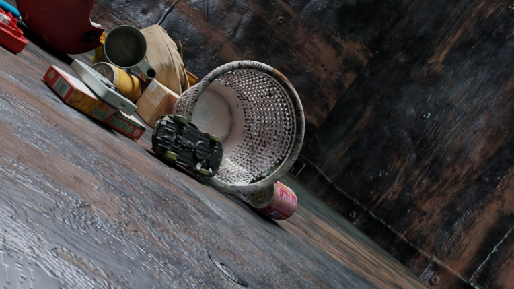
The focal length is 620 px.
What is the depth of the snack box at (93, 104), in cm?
89.8
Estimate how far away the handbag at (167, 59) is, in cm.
137.9
